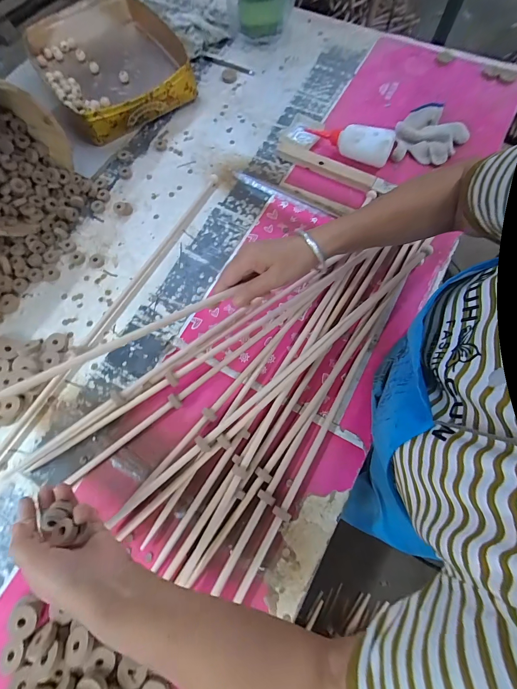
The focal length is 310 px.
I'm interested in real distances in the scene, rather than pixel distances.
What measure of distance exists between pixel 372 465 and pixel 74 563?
38.1cm

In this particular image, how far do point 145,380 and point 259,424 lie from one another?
0.612ft

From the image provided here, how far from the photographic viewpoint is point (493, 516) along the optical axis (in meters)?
0.20

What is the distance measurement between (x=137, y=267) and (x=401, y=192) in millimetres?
451

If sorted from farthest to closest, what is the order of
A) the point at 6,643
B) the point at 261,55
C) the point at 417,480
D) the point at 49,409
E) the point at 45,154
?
the point at 261,55 → the point at 45,154 → the point at 49,409 → the point at 6,643 → the point at 417,480

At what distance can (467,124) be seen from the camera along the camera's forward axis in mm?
618

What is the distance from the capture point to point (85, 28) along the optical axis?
2.497 feet

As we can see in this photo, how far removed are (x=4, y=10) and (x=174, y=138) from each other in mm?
2000

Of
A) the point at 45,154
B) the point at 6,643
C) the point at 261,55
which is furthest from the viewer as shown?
the point at 261,55

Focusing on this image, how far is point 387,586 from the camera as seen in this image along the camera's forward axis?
35.87 inches

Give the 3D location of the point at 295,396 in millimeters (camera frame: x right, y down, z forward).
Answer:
(58, 81, 484)

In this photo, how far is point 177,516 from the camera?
43.6cm

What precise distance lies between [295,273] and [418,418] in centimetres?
20.4

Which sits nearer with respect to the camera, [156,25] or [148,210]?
[148,210]

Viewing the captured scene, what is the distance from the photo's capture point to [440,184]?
378 mm

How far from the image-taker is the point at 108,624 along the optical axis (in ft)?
0.87

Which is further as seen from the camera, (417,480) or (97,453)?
(97,453)

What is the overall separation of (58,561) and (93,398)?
0.821 ft

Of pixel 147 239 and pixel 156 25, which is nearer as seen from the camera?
pixel 147 239

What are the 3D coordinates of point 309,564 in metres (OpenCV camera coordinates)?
(0.069, 0.294, 0.414)

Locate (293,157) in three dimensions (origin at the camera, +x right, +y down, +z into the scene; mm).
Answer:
(71, -382, 632)

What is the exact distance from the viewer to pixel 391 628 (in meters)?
0.23

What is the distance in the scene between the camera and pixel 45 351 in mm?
516
